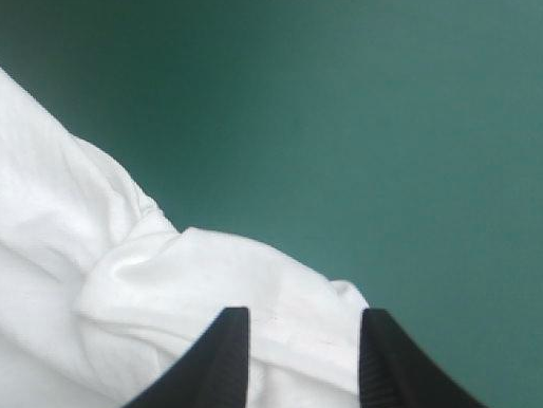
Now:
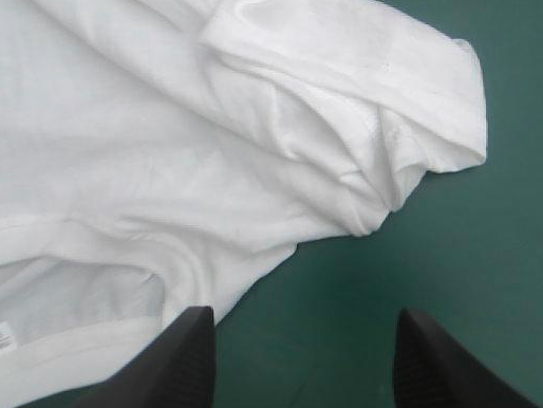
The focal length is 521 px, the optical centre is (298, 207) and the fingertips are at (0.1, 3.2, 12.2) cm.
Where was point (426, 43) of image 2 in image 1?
[315, 292]
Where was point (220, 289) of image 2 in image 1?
out of view
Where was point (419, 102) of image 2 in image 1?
[311, 354]
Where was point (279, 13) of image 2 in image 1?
[162, 271]
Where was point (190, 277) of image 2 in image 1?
out of view
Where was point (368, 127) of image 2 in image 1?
[257, 387]
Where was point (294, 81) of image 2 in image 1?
[176, 341]
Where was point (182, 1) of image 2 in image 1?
[58, 254]
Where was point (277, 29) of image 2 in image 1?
[159, 287]
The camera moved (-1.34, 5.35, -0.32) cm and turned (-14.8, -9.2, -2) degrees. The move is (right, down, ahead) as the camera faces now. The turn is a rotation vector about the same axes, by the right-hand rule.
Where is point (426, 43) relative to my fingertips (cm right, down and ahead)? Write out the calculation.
In image 1: (315, 292)
Lens distortion: small
Corrected for the turn = (315, 292) rotated by (14.8, 9.2, 2) degrees = (399, 159)
Parallax in y = 159 − 43 = 116 px
Pixels from centre = 159 − 207 = -48 px
Depth = (focal length × move down − pixels from centre × move ahead) ÷ parallax = (521 × 5.35 − (-48) × (-0.32)) ÷ 116 = (2787.35 − 15.36) ÷ 116 = 2771.99 ÷ 116 = 23.9 cm
Right of the camera = (x − centre x) × depth ÷ focal length = (426 − 298) × 23.9 ÷ 521 = 5.9 cm
Down from the camera = (y − centre y) × depth ÷ focal length = (43 − 207) × 23.9 ÷ 521 = -7.5 cm
From the fingertips = (right, down, depth) − fingertips = (5.9, -7.5, 23.9) − (0.1, 3.2, 12.2) = (5.8, -10.7, 11.7) cm
If I closed now, would that point be between the fingertips? no
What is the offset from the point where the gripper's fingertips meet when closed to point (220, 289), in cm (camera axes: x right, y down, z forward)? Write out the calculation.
In image 1: out of view, so can't triangulate
Estimated depth ≈ 25.0 cm
Right of the camera = (x − centre x) × depth ÷ focal length = (220 − 298) × 25.0 ÷ 521 = -3.7 cm
Down from the camera = (y − centre y) × depth ÷ focal length = (289 − 207) × 25.0 ÷ 521 = 3.9 cm
From the fingertips = (right, down, depth) − fingertips = (-3.7, 3.9, 25.0) − (0.1, 3.2, 12.2) = (-3.8, 0.7, 12.8) cm
If I closed now, would that point be between the fingertips? no
